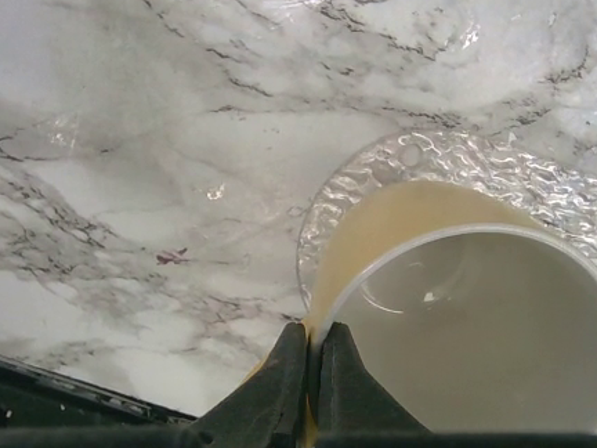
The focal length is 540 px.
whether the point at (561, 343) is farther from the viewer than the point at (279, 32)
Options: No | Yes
No

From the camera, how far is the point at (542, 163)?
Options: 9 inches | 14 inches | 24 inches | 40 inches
9 inches

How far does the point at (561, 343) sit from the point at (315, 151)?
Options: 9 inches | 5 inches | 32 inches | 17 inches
5 inches

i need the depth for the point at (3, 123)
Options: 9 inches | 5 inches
9 inches

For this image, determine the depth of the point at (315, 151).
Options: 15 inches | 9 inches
9 inches

